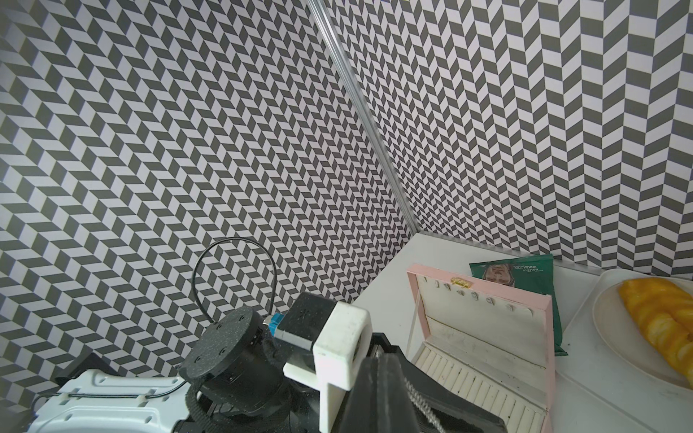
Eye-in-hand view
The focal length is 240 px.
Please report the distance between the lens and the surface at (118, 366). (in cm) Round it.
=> Along the camera's viewing axis, the surface at (118, 366) is 53 cm out.
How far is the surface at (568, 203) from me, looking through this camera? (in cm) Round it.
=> From where the picture was taken, the surface at (568, 203) is about 49 cm away.
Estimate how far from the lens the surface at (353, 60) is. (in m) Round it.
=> The estimated depth of the surface at (353, 60) from the camera is 0.69 m.
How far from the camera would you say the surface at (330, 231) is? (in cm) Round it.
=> The camera is separated from the surface at (330, 231) by 80 cm.
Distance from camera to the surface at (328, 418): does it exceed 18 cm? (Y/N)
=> N
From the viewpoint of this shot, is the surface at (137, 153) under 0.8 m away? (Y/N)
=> Y
